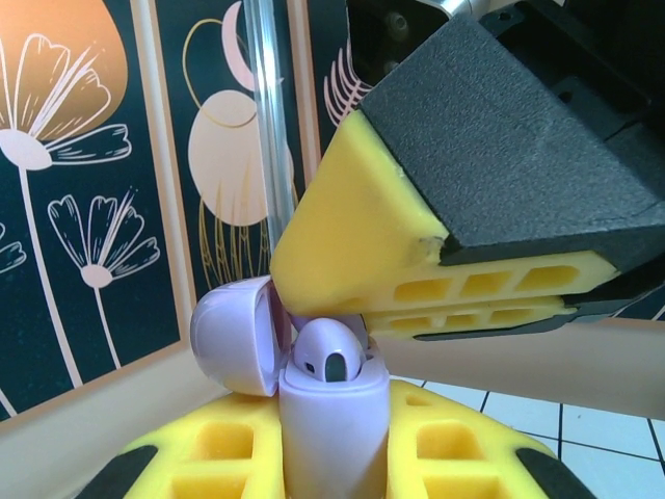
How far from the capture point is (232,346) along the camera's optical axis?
0.239 ft

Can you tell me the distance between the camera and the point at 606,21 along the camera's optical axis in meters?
0.084

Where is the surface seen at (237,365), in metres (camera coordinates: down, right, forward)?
(0.020, -0.017, 0.073)

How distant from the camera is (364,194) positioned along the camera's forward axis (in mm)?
73

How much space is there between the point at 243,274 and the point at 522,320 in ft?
2.366

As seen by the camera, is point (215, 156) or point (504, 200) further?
point (215, 156)

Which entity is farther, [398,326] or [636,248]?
[398,326]

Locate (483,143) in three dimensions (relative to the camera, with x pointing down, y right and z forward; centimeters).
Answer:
(-1.8, 2.6, 6.9)

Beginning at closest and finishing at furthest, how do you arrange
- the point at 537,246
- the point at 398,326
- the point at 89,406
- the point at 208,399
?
the point at 537,246, the point at 398,326, the point at 89,406, the point at 208,399

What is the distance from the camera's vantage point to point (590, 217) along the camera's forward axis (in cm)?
6.1

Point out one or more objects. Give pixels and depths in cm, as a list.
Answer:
- tiny lilac earbud (327, 357): 7.0 cm

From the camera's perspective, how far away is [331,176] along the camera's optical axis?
78 mm

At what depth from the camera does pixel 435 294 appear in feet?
0.264

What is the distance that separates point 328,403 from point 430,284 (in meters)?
0.030

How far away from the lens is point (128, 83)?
58.1cm

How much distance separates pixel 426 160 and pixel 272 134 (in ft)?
2.612

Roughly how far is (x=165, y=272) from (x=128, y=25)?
362mm

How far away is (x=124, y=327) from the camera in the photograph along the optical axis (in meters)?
0.578
